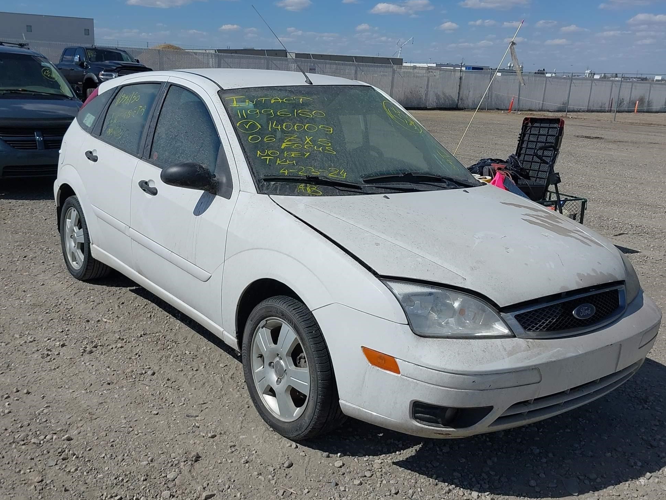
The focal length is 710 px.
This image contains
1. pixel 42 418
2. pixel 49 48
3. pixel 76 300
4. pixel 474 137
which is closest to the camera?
pixel 42 418

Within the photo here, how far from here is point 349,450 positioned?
11.9 feet

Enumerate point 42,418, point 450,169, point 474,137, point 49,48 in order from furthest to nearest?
point 49,48
point 474,137
point 450,169
point 42,418

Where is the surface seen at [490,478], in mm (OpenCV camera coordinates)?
(768, 1111, 3472)

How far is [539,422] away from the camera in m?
3.92

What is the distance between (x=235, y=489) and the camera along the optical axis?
325 centimetres

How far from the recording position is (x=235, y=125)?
4.16 meters

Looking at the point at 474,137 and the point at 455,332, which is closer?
the point at 455,332

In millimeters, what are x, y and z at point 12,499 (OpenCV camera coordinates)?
(-1426, 1112, 3058)

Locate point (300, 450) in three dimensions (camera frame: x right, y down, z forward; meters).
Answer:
(-0.17, 1.02, 3.60)

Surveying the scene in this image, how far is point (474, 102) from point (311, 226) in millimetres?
38001

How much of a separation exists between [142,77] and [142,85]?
0.08 meters

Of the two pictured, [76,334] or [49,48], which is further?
[49,48]

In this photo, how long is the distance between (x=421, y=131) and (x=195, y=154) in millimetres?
1622

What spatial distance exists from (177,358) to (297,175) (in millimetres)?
1525

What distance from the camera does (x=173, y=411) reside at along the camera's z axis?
3925mm

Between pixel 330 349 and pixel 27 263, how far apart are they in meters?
4.33

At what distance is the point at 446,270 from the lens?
3.25m

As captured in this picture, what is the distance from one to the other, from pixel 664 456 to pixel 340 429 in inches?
65.9

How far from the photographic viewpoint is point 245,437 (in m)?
3.69

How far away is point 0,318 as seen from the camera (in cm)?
513

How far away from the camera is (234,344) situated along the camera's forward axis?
3.95 m

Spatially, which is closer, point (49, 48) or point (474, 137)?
point (474, 137)
